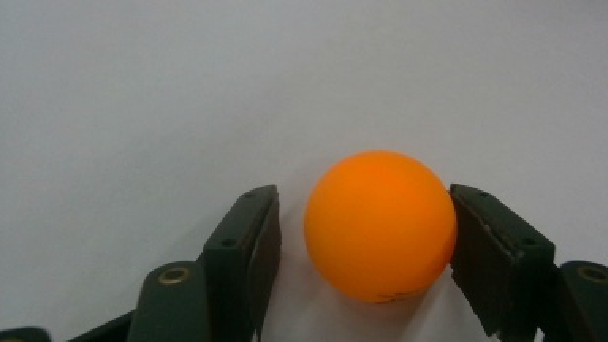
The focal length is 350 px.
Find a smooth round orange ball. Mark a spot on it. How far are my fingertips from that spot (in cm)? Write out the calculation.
Where the fingertips would meet: at (358, 213), depth ≈ 11.4 cm
Smooth round orange ball: at (379, 219), depth ≈ 6.9 cm
Forward = object depth - fingertip depth = 6.9 - 11.4 = -4.5 cm
Right of the fingertips ≈ 0.0 cm
Down from the fingertips ≈ -0.2 cm
Straight-line distance = sqrt(forward^2 + right^2 + down^2) = sqrt((-4.5)^2 + 0.0^2 + (-0.2)^2) = 4.5 cm
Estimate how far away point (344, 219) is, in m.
0.071
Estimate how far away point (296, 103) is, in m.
0.142
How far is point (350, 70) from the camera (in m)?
0.157
